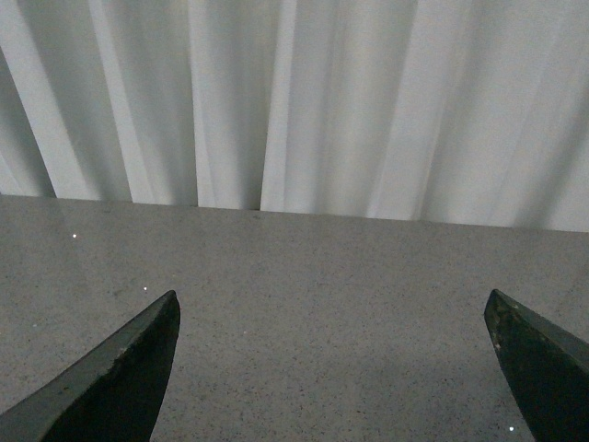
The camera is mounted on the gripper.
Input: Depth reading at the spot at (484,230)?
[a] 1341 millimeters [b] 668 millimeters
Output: b
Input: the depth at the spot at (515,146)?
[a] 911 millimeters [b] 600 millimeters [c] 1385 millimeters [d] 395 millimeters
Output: b
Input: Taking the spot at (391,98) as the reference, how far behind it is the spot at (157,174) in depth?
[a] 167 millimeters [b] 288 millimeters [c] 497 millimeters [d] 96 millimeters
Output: d
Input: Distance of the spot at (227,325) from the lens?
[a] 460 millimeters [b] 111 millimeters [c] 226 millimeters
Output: a
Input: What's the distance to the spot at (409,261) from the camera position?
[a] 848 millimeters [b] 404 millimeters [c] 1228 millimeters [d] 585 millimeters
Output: d
